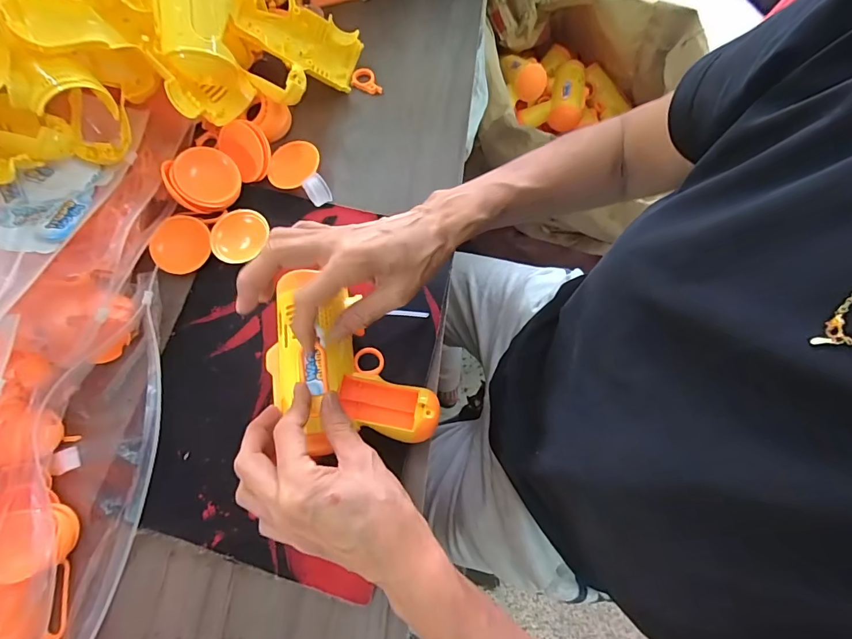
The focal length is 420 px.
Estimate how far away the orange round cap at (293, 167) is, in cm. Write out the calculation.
Opposite edges: (267, 164), (319, 164)
Actual size ≈ 5.2 cm
Size in the image = 319 - 267 = 52 px
Distance from the camera = focal length * actual size / size in the image = 420 * 5.2 / 52 = 42.0 cm
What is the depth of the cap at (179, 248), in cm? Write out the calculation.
Opposite edges: (148, 245), (210, 245)
Actual size ≈ 5.9 cm
Size in the image = 210 - 148 = 62 px
Distance from the camera = focal length * actual size / size in the image = 420 * 5.9 / 62 = 40.0 cm
